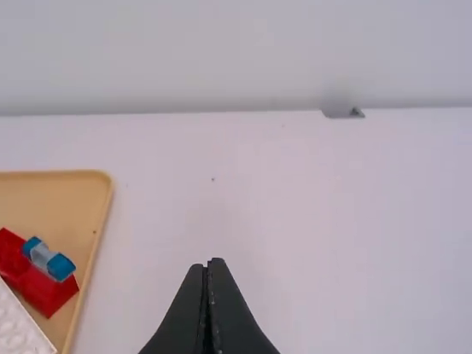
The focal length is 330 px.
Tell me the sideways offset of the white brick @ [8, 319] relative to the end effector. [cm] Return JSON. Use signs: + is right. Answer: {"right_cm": -15}
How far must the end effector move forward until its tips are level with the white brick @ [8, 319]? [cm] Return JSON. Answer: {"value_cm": 10}
